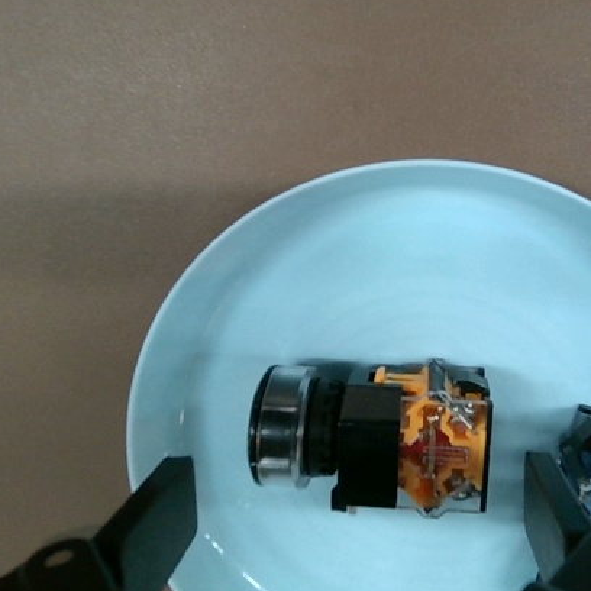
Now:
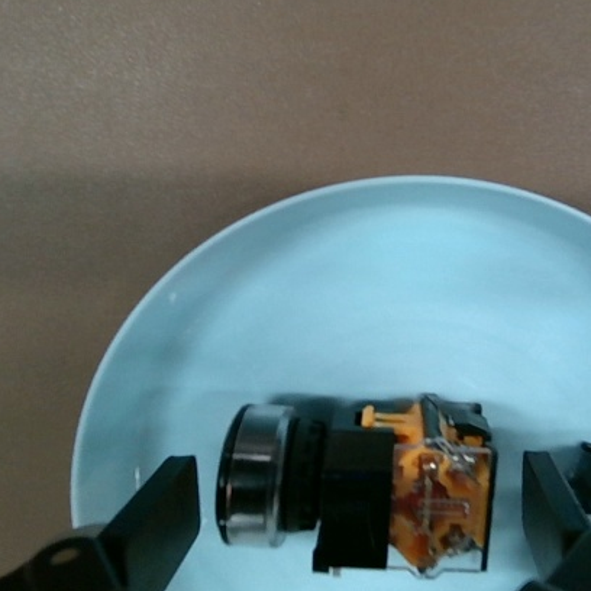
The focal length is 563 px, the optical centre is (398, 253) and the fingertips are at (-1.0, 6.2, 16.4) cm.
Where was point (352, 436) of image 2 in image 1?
[365, 389]
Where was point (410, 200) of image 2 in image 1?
[419, 182]
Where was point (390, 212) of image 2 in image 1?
[401, 193]
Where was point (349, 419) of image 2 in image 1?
[364, 377]
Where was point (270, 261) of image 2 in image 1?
[293, 239]
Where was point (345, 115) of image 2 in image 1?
[359, 109]
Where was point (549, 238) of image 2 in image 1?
[545, 216]
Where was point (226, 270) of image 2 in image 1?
[254, 248]
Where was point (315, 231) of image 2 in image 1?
[333, 211]
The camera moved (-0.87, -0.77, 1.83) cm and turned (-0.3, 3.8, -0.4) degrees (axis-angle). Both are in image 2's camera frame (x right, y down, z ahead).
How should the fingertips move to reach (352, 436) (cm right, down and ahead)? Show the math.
Match in image 1: (365, 389)
Lens distortion: small
With the camera's turn undone = (365, 389) rotated by (0.3, -3.8, 0.4) degrees = (326, 386)
Disparity in y = 386 − 436 = -50 px
Pixels from centre = 386 − 253 = 133 px
Depth = (focal length × move down − pixels from centre × move ahead) / disparity = (563 × (-0.77) − 133 × 1.83) / (-50) = (-433.51 − 243.39) / (-50) = -676.9 / (-50) = 13.5 cm
Right of the camera = (x − centre x) × depth / focal length = (352 − 398) × 13.5 / 563 = -1.1 cm
Down from the camera = (y − centre y) × depth / focal length = (436 − 253) × 13.5 / 563 = 4.4 cm
Offset = (right, down, depth) − fingertips = (-1.1, 4.4, 13.5) − (-1.0, 6.2, 16.4) = (-0.1, -1.8, -2.9) cm
If I closed now, would that point be between the fingertips? no
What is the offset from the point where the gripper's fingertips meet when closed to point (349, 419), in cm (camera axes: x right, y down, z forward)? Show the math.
Match in image 1: (364, 377)
Lens distortion: small
With the camera's turn undone = (364, 377) rotated by (0.3, -3.8, 0.4) degrees = (326, 374)
Disparity in y = 374 − 419 = -45 px
Pixels from centre = 374 − 253 = 121 px
Depth = (focal length × move down − pixels from centre × move ahead) / disparity = (563 × (-0.77) − 121 × 1.83) / (-45) = (-433.51 − 221.43) / (-45) = -654.94 / (-45) = 14.6 cm
Right of the camera = (x − centre x) × depth / focal length = (349 − 398) × 14.6 / 563 = -1.3 cm
Down from the camera = (y − centre y) × depth / focal length = (419 − 253) × 14.6 / 563 = 4.3 cm
Offset = (right, down, depth) − fingertips = (-1.3, 4.3, 14.6) − (-1.0, 6.2, 16.4) = (-0.3, -1.9, -1.8) cm
If I closed now, would that point be between the fingertips? no
